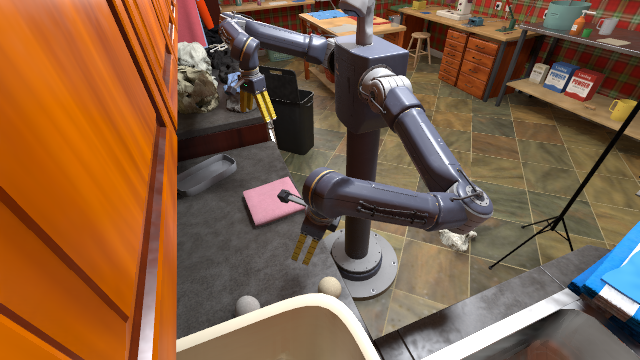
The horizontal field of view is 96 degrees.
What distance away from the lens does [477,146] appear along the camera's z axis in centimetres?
293.0

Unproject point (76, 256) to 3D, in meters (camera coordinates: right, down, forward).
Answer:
(-0.118, 0.037, 0.140)

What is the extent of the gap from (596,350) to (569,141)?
2.951 m

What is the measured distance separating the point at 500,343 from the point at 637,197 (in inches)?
101.67

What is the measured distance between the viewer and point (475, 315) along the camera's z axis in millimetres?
748

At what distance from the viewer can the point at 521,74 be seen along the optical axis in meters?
3.798

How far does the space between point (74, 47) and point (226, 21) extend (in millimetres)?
1024

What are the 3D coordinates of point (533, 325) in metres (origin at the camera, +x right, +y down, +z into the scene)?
(0.558, 0.380, 0.760)

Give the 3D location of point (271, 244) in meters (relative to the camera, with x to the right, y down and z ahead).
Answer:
(-0.159, 0.211, 0.952)

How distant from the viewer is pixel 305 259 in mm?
708

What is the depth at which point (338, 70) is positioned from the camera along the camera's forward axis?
1.128 m

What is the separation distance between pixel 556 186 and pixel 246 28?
268.1 cm

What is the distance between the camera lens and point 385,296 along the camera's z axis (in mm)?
1750

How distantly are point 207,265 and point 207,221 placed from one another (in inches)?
7.59

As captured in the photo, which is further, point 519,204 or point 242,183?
point 519,204

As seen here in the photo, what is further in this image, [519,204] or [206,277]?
[519,204]

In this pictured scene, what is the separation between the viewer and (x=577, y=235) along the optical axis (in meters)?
2.036

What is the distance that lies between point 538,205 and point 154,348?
9.057 feet

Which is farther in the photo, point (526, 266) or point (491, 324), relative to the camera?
point (526, 266)

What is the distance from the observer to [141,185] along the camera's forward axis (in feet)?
0.842

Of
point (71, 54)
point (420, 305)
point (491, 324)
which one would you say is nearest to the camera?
point (71, 54)

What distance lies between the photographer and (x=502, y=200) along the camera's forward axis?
2.330 metres

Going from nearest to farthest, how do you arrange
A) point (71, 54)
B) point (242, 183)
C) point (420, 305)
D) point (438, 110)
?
point (71, 54)
point (242, 183)
point (420, 305)
point (438, 110)
